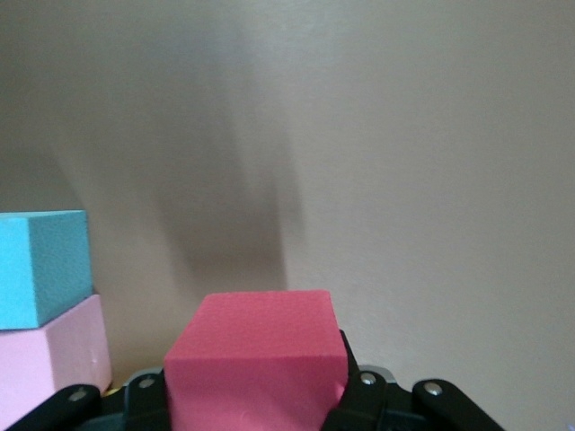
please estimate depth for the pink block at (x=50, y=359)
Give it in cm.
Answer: 18.5 cm
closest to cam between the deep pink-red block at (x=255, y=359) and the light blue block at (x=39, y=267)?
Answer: the deep pink-red block
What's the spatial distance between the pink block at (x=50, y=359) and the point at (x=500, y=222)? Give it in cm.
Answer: 30.0 cm
